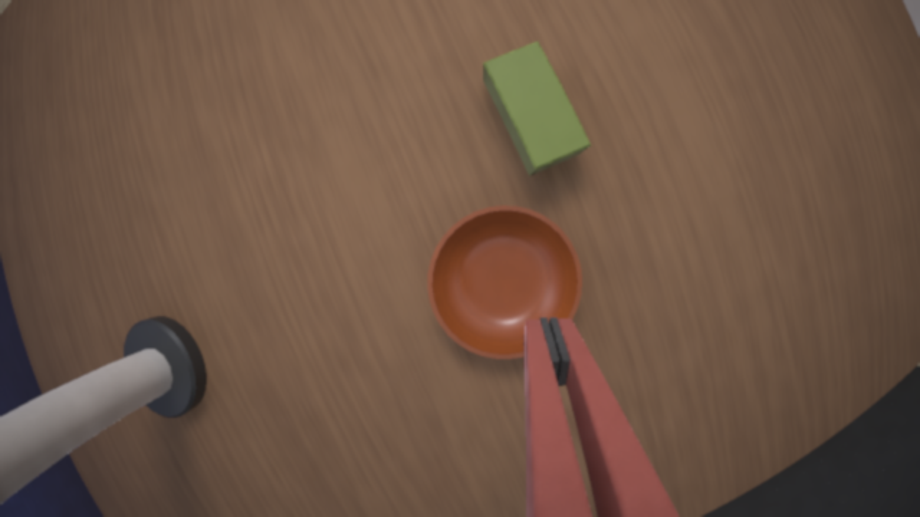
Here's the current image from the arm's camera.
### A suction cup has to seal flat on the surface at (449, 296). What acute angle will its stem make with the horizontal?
41°.

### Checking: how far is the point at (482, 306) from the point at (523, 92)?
14.4 centimetres.

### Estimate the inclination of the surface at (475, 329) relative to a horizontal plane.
49°.

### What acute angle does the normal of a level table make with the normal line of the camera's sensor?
5°.

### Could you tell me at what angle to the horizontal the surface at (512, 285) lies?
0°.

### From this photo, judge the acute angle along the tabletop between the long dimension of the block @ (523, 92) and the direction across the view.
66°.

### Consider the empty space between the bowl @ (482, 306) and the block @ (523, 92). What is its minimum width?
2.3 centimetres.

